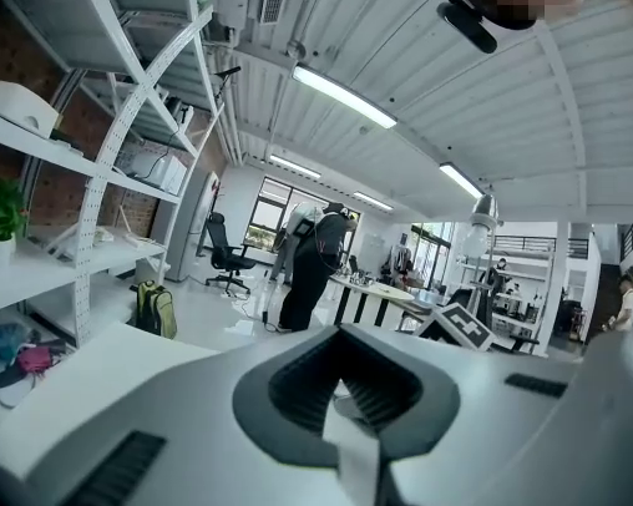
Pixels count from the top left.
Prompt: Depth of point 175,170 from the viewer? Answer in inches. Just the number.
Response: 46

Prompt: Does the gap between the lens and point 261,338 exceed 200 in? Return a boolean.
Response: False

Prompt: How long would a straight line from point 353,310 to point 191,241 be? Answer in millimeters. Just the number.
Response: 2759

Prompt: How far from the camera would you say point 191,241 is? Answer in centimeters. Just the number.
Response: 231

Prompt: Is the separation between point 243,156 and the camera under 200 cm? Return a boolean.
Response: False

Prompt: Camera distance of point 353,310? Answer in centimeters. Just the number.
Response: 327

